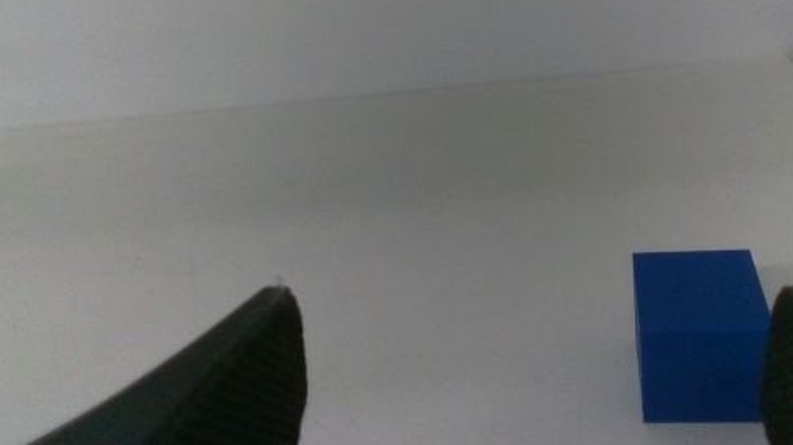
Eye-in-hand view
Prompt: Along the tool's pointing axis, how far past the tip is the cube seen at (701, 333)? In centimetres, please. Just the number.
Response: 14.4

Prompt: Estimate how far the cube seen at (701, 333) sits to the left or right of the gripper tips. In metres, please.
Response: 0.071 right

